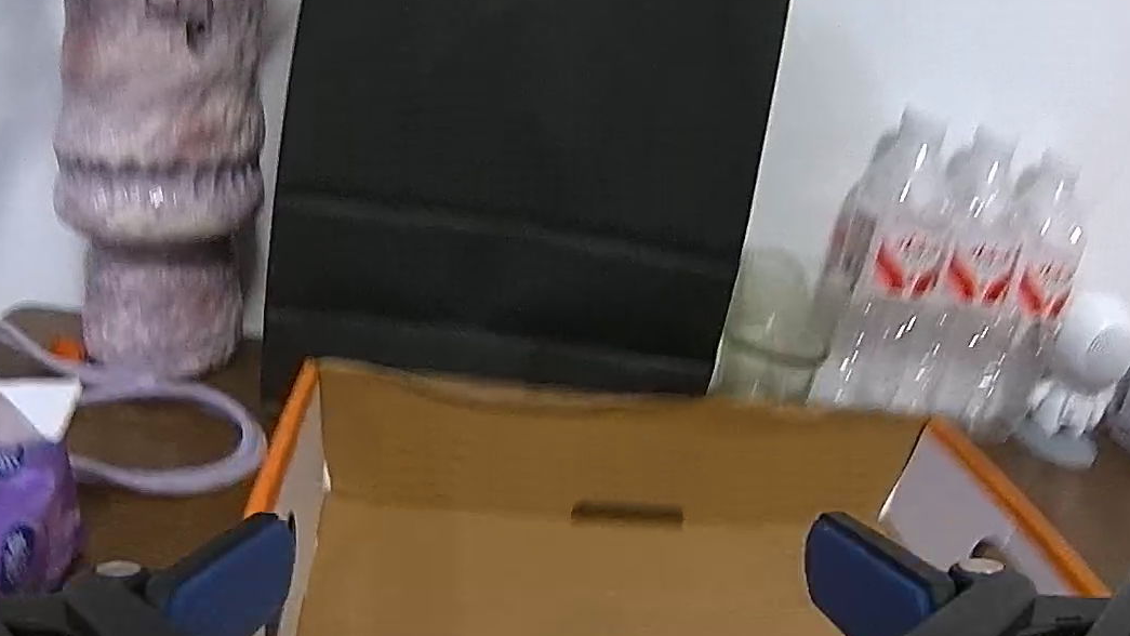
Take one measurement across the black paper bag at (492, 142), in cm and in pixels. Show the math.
True size ~ 24.6 cm
Edge pixels: (285, 110), (754, 184)
Size in the image = sqrt((754 - 285)**2 + (184 - 110)**2) = 475 px
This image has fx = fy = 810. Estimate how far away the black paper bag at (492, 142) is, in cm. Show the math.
Depth = focal length * true size / size in the image = 810 * 24.6 / 475 = 41.9 cm
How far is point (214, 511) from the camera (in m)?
0.353
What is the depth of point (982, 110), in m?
0.516
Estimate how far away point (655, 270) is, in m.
0.430
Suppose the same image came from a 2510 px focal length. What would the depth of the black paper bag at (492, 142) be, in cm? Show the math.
Depth = focal length * true size / size in the image = 2510 * 24.6 / 475 = 130.0 cm
